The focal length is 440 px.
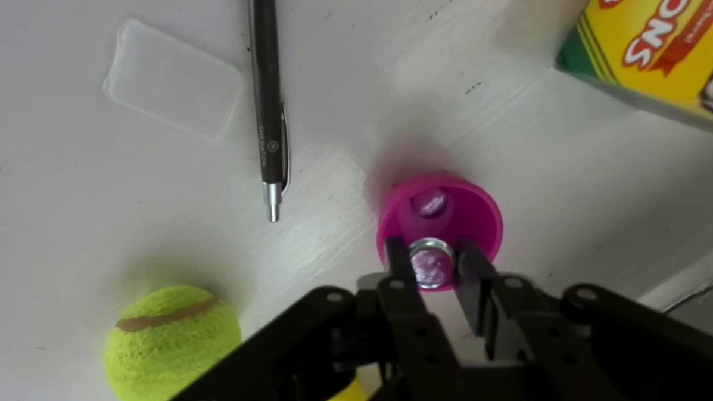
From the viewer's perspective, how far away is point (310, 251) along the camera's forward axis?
238mm

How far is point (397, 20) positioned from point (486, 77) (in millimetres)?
50

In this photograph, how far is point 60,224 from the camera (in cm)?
21.8

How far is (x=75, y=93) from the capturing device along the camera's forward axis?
19.4cm

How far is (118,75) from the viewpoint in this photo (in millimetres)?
192

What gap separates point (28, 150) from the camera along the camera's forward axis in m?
0.20

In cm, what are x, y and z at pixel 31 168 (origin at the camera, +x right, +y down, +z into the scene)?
(-15.3, -1.5, 20.5)

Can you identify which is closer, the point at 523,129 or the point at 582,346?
the point at 582,346

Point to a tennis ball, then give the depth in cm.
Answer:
(172, 345), 19.0 cm

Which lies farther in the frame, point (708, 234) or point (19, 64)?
point (708, 234)

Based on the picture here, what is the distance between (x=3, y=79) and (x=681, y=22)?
26.2cm

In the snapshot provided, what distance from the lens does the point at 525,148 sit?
0.732ft

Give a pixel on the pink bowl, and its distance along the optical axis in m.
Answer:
(487,219), 0.196 m

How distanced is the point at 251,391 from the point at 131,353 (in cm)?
13.0

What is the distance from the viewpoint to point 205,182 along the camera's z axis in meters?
0.22

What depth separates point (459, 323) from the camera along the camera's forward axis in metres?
0.27

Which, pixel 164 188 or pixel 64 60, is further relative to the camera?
pixel 164 188

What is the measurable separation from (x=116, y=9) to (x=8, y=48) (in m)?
0.05

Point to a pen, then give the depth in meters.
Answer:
[267,98], 0.194 meters

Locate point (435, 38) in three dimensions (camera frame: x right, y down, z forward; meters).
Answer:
(0.035, -0.072, 0.197)
